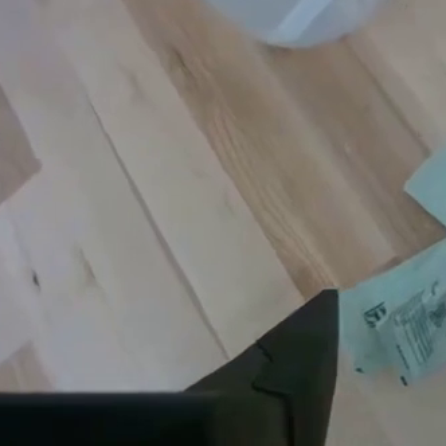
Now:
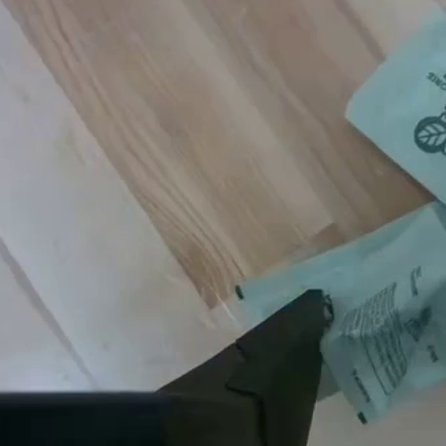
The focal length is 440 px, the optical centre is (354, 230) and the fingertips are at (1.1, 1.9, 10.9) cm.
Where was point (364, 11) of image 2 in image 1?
[417, 126]
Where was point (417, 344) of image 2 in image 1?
[439, 329]
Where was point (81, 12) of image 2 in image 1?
[240, 125]
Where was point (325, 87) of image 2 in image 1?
[393, 172]
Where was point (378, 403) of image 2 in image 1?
[414, 370]
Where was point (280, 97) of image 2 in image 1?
[363, 177]
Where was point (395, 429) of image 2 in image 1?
[429, 392]
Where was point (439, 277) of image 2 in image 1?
out of view
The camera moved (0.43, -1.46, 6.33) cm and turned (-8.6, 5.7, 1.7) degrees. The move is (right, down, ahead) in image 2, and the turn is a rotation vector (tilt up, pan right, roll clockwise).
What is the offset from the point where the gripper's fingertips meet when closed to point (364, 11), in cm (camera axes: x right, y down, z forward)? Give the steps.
In image 1: (417, 126)
Lens distortion: small
With the camera's turn undone = (417, 126) rotated by (8.6, -5.7, -1.7) degrees = (370, 53)
Shift in y = 53 - 11 = 42 px
Pixels from centre = 53 - 230 = -177 px
Depth = (focal length · move down - pixels from centre · move ahead) / shift = (440 · (-1.46) - (-177) · 6.33) / 42 = (-642.4 - (-1120.41)) / 42 = 478.01 / 42 = 11.4 cm
Right of the camera = (x - centre x) · depth / focal length = (364 - 354) · 11.4 / 440 = 0.3 cm
Down from the camera = (y - centre y) · depth / focal length = (11 - 230) · 11.4 / 440 = -5.7 cm
From the fingertips = (right, down, depth) - fingertips = (0.3, -5.7, 11.4) - (1.1, 1.9, 10.9) = (-0.8, -7.6, 0.5) cm
Is that point where the fingertips would close? no
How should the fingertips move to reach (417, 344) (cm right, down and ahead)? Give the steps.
In image 1: (439, 329)
Lens distortion: small
With the camera's turn undone = (439, 329) rotated by (8.6, -5.7, -1.7) degrees = (395, 259)
Shift in y = 259 - 344 = -85 px
Pixels from centre = 259 - 230 = 29 px
Depth = (focal length · move down - pixels from centre · move ahead) / shift = (440 · (-1.46) - 29 · 6.33) / (-85) = (-642.4 - 183.57) / (-85) = -825.97 / (-85) = 9.7 cm
Right of the camera = (x - centre x) · depth / focal length = (417 - 354) · 9.7 / 440 = 1.4 cm
Down from the camera = (y - centre y) · depth / focal length = (344 - 230) · 9.7 / 440 = 2.5 cm
From the fingertips = (right, down, depth) - fingertips = (1.4, 2.5, 9.7) - (1.1, 1.9, 10.9) = (0.3, 0.6, -1.2) cm
Is that point where the fingertips would close? yes
